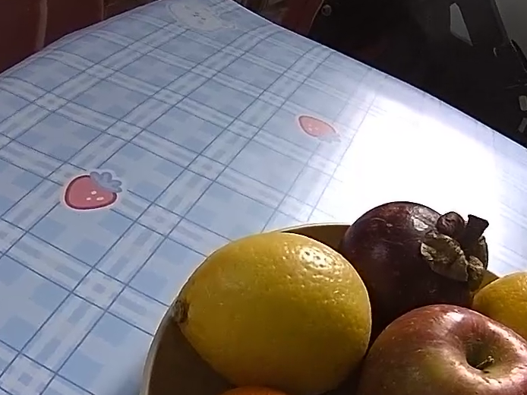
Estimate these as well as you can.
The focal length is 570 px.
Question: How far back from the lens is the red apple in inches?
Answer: Roughly 6.0 inches from the viewpoint.

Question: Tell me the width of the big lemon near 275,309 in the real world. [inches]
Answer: About 2.2 inches.

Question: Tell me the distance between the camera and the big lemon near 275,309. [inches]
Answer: That's 6.5 inches.

